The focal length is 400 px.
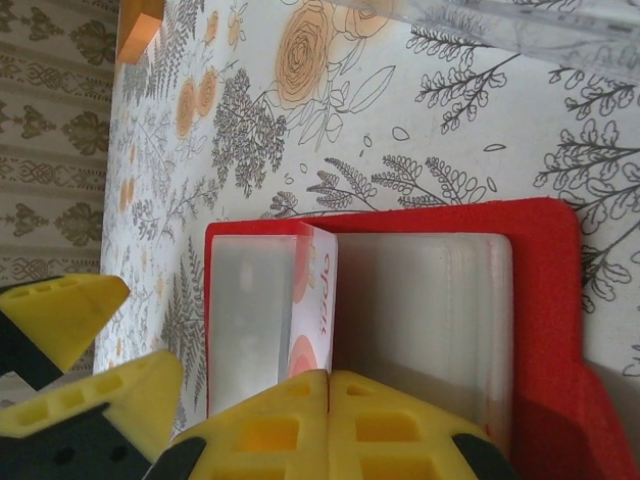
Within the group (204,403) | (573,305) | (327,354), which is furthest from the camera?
(204,403)

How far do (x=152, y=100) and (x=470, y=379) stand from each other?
364 millimetres

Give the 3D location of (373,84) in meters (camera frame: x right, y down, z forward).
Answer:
(0.016, -0.047, 0.119)

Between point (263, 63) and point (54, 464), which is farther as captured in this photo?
point (263, 63)

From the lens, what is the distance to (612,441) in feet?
0.202

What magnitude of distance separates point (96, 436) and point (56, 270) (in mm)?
562

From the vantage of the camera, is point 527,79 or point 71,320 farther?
point 71,320

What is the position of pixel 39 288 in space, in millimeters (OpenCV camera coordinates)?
(-162, 28, 229)

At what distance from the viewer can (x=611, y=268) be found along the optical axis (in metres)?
0.067

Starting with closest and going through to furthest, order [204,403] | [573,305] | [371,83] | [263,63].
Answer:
[573,305]
[371,83]
[263,63]
[204,403]

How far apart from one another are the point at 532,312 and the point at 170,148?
281 mm

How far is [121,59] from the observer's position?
0.422m

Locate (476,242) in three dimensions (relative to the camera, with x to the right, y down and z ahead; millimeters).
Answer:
(31, 1, 78)

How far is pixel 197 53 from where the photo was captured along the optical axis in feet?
0.847

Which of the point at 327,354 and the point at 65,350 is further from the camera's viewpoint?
the point at 65,350

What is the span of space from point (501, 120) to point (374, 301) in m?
0.051

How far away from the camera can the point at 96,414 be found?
0.437 ft

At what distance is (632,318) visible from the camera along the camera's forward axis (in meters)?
0.064

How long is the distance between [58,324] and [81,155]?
47.4cm

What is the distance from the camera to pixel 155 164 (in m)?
0.331

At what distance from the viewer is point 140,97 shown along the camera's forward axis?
40.2 cm

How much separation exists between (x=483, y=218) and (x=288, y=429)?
56 mm

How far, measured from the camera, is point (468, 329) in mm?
77
